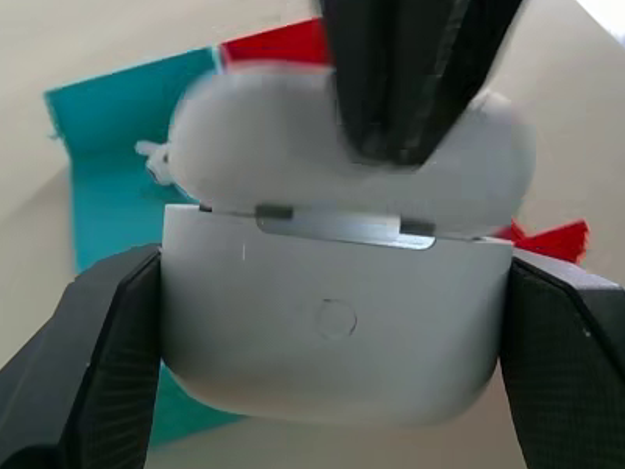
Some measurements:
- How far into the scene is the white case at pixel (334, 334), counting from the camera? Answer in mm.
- Roughly 84 mm from the viewpoint.
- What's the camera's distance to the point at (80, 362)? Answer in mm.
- About 64 mm.
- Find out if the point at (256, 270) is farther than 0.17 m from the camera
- no
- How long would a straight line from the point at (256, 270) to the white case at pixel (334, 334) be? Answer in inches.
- roughly 0.5 in
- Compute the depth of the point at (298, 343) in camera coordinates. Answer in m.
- 0.084 m or so.
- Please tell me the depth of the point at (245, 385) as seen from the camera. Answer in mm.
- Somewhere near 86 mm.
